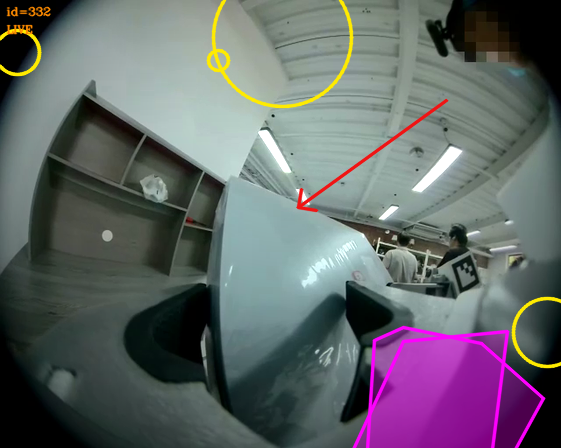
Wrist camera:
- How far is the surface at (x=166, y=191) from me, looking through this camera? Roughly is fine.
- 44 centimeters
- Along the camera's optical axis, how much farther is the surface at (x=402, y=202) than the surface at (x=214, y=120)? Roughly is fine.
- 220 centimeters
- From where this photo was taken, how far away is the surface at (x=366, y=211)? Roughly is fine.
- 428 centimeters
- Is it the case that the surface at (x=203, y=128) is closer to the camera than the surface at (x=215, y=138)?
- yes
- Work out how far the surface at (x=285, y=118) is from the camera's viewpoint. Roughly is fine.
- 177 centimeters
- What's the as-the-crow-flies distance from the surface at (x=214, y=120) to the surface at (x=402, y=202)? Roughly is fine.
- 433 centimeters
